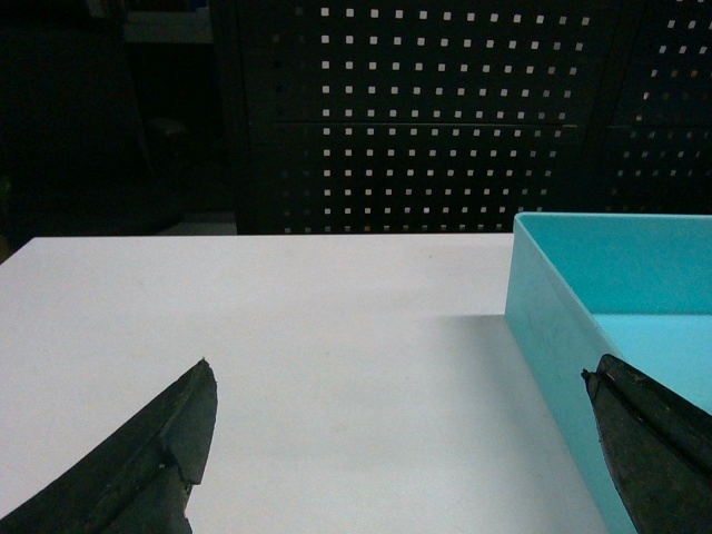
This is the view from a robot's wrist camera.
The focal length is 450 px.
Prompt: For alignment with the turquoise tub located at (556, 323), is a rightward move of the end effector required? (Y/N)
Response: Y.

Prompt: How far in front of the end effector tip, along its axis, is the turquoise tub located at (556, 323) (centimeters)? Say it as you would aloud.
Response: Seventeen centimetres.

